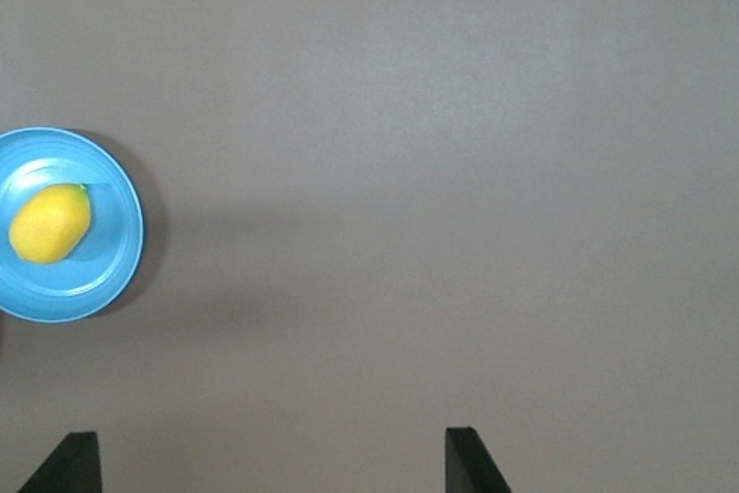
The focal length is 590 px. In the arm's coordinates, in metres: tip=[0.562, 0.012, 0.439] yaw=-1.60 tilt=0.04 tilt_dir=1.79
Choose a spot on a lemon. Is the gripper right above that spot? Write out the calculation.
Lemon: at (52, 222)
Spot straight below the gripper: (317, 229)
Gap right in the picture ≈ -0.240 m
Gap up in the picture ≈ 0.018 m
Picture right, in the arm's axes = (cos(yaw), sin(yaw)) = (cos(-1.60), sin(-1.60)) = (-0.029, -1.000)
Picture up, in the arm's axes = (-sin(yaw), cos(yaw)) = (1.000, -0.029)
Move = gap right × picture right + gap up × picture up = -0.240 × (-0.029, -1.000) + 0.018 × (1.000, -0.029) = (0.025, 0.239) m
New position = tip + move = (0.562, 0.012) + (0.025, 0.239) = (0.587, 0.251) m
Length of the move = √(0.025² + 0.239²) = 0.240 m
Lined up (within 0.02 m)? 0.240 ≥ 0.02, so no
